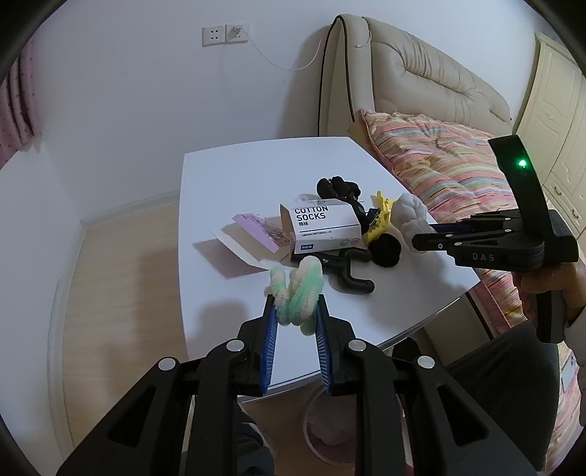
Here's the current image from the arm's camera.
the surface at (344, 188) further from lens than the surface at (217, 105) No
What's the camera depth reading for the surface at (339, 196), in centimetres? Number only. 25.0
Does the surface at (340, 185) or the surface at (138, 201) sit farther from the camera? surface at (138, 201)
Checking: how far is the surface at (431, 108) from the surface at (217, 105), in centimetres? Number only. 85.3
